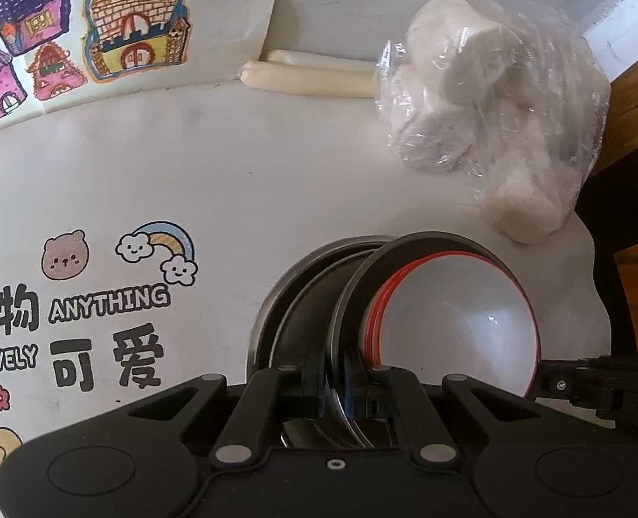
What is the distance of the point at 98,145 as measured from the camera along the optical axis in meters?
0.215

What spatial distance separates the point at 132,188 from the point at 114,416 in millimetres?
189

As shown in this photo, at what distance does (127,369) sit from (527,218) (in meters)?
0.301

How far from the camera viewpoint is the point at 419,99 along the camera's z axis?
21.5 centimetres

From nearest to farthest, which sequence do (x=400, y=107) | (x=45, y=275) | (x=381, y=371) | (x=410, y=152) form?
(x=381, y=371), (x=45, y=275), (x=400, y=107), (x=410, y=152)

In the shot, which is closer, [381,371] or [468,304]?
[381,371]

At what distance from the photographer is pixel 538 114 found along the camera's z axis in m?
0.191

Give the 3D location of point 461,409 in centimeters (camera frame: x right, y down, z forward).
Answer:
(3.5, 3.8, 7.6)

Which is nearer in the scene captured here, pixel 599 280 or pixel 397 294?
pixel 397 294

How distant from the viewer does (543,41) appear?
0.159m

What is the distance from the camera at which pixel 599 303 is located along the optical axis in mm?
295

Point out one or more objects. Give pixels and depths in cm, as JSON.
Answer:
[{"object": "white tabletop", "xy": [221, 172], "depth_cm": 23.5}]

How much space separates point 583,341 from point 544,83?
256mm

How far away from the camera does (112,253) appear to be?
199 millimetres

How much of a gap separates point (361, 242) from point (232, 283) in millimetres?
84

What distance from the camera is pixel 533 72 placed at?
0.169 m

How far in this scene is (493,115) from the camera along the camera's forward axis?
0.713ft

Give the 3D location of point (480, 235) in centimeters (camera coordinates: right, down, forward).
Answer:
(13.8, -2.1, 27.7)
